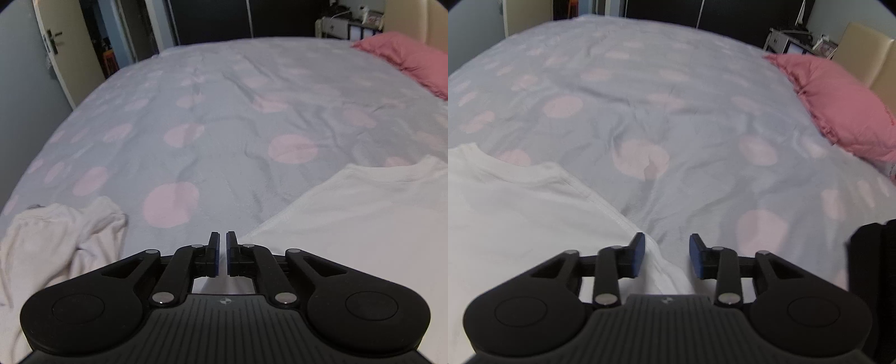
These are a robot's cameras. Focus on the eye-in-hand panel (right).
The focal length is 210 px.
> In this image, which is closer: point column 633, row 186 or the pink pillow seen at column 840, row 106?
point column 633, row 186
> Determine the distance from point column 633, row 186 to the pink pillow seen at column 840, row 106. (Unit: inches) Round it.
22
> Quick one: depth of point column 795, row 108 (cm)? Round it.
43
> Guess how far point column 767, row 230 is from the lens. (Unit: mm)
212
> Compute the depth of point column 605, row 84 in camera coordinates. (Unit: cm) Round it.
34
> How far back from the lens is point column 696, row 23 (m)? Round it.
1.27
